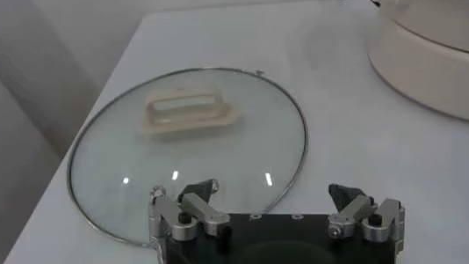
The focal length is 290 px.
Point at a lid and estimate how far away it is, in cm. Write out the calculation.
Location: (205, 124)
Edges: (68, 184), (303, 118)
Size in pixels = √((303 - 68)² + (184 - 118)²) = 244 px
True size ≈ 27.7 cm
Distance from the camera = focal length × true size / size in pixels = 290 × 27.7 / 244 = 32.9 cm
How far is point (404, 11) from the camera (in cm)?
33.7
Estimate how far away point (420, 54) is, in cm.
34.0
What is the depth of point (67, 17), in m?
0.62
